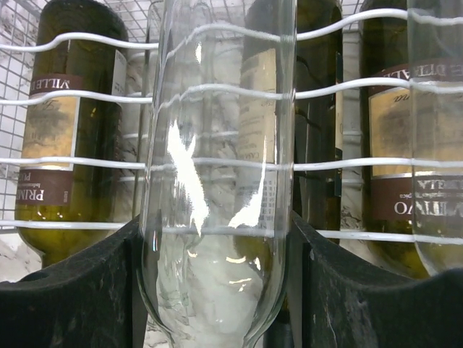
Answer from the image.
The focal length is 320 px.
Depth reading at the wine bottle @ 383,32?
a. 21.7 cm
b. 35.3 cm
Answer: a
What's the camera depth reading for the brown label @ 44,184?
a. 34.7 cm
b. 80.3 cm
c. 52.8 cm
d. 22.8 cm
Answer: d
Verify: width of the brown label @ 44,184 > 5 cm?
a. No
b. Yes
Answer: a
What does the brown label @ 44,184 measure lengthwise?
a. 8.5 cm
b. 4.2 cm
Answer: b
